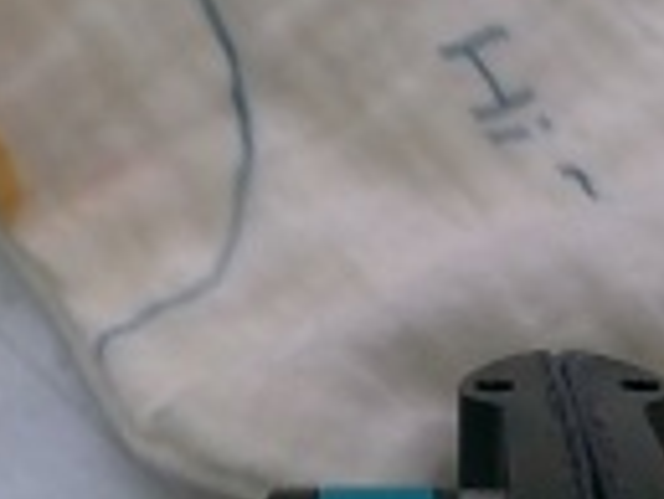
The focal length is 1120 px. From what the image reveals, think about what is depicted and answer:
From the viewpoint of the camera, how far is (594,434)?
86mm

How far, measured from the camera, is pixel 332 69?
0.435ft

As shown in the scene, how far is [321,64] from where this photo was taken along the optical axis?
0.437 feet

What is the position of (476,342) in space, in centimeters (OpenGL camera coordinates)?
(1.4, -0.9, -10.7)

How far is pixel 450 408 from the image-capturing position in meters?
0.10

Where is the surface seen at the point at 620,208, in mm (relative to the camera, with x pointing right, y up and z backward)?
(31, 4, -119)

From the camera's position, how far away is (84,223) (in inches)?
4.66

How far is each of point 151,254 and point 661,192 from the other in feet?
0.18

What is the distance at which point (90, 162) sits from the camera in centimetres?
12.1

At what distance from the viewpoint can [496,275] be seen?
0.11 meters

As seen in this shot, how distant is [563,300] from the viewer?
110mm

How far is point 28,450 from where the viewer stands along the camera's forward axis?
12.1 centimetres

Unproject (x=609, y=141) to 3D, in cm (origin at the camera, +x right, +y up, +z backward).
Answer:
(3.3, 1.2, -13.1)

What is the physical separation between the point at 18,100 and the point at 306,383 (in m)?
0.04
